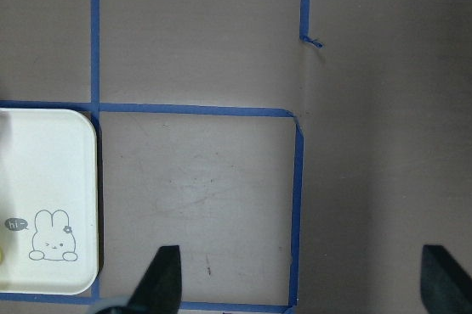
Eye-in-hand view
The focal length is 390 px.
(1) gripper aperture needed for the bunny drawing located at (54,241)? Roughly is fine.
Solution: 2 in
